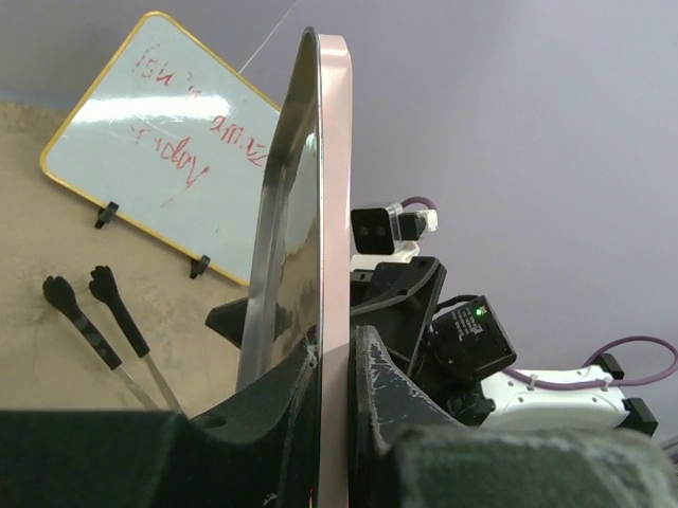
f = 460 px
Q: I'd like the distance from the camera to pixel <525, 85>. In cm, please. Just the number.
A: 72.1
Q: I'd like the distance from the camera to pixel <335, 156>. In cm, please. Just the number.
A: 12.5
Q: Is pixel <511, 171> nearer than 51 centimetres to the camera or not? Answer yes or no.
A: no
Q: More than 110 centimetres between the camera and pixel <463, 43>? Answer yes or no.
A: no
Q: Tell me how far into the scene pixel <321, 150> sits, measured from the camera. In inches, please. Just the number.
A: 4.9
